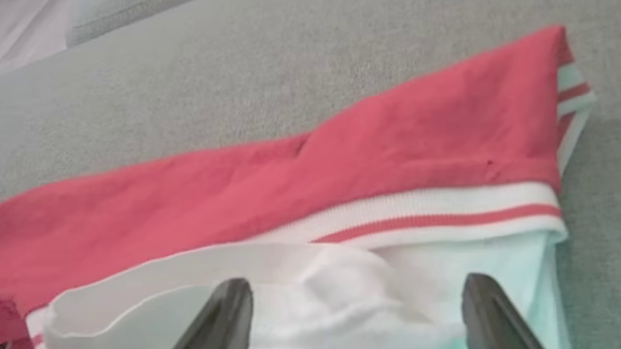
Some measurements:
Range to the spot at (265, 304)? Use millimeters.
Approximately 144 mm.
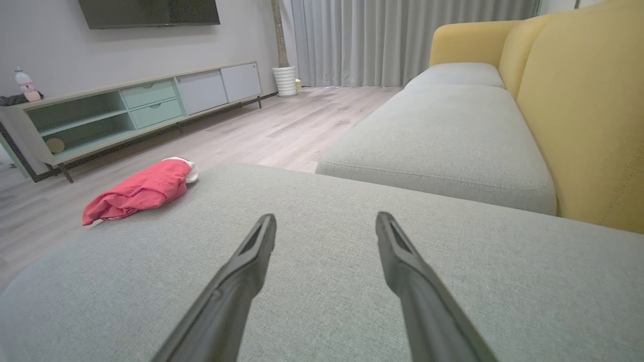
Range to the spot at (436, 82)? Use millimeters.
Approximately 1468 mm.
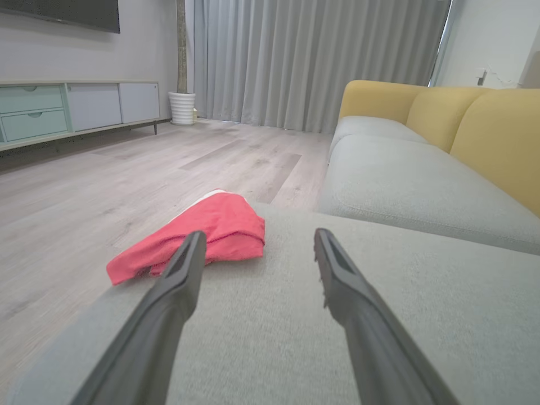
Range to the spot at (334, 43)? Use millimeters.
Approximately 3485 mm.
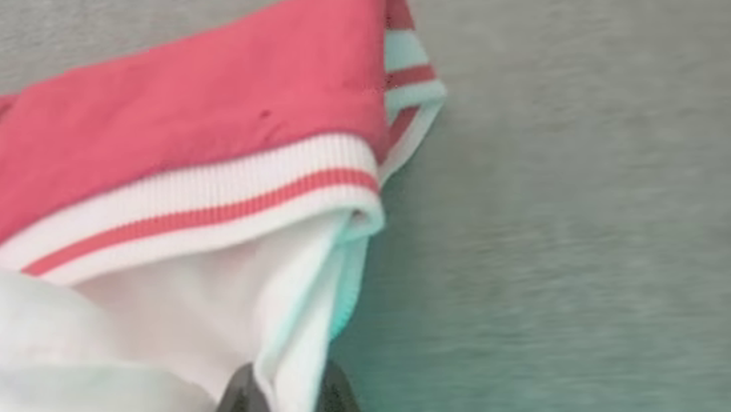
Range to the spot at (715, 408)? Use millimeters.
Approximately 113 mm.
